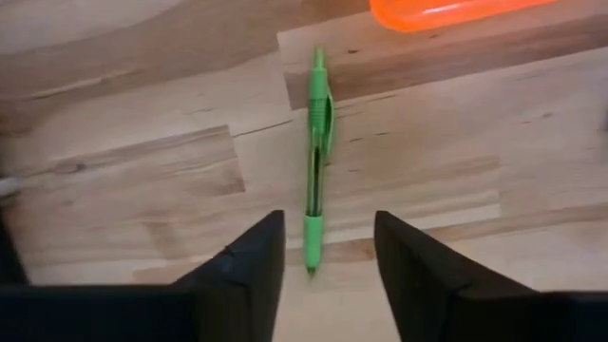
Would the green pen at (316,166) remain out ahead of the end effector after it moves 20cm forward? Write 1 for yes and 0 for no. 0
